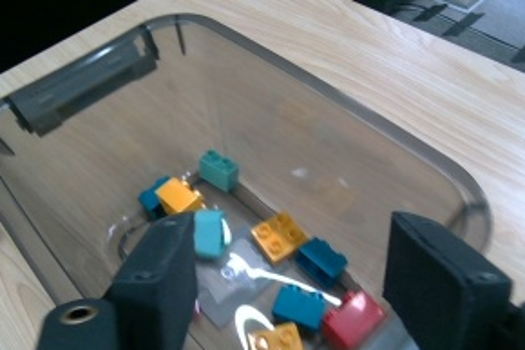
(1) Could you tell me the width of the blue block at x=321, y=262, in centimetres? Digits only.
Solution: 3.2
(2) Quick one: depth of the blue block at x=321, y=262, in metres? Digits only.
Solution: 0.275
